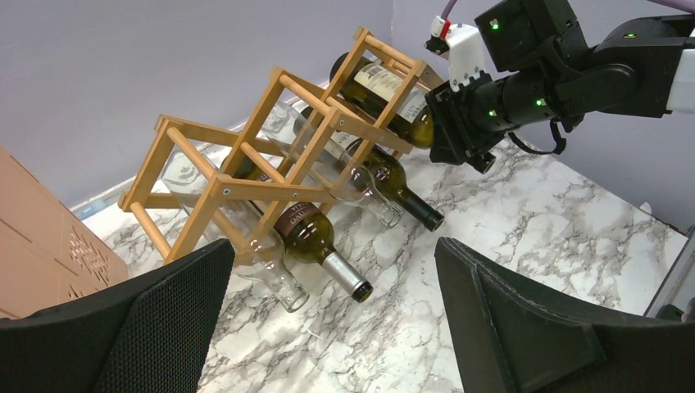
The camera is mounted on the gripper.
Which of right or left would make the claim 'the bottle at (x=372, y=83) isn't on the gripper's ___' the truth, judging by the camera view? left
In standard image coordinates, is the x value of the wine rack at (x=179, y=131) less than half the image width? yes
